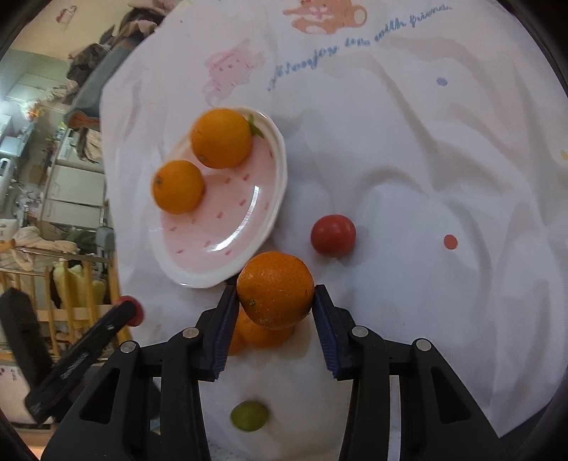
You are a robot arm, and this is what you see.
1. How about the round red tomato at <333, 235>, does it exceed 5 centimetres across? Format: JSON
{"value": false}
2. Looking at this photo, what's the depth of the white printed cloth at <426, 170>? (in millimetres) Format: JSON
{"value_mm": 119}
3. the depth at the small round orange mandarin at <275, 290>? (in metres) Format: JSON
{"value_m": 0.101}
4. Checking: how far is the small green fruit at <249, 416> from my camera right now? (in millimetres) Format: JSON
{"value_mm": 138}
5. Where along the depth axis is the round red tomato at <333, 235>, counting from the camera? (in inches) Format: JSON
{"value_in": 5.3}
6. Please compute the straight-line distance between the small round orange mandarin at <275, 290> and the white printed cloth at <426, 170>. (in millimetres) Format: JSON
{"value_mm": 126}
